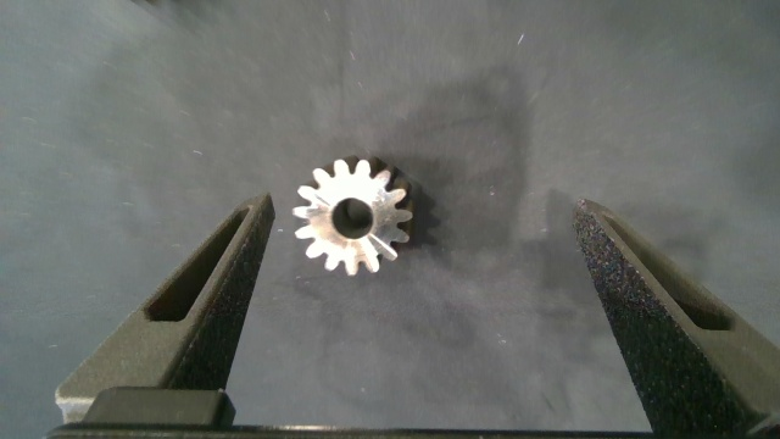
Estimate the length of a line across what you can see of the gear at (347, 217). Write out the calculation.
True size ≈ 3.5 cm
Edges: (308, 222), (409, 210)
Apparent size = √((409 - 308)² + (222 - 210)²) = 102 px
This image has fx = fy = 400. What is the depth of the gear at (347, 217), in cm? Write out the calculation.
Depth = focal length × true size / apparent size = 400 × 3.5 / 102 = 13.7 cm
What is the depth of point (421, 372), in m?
0.177
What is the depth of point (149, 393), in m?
0.061
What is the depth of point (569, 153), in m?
0.151
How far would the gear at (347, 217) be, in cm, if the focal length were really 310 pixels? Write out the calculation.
Depth = focal length × true size / apparent size = 310 × 3.5 / 102 = 10.6 cm
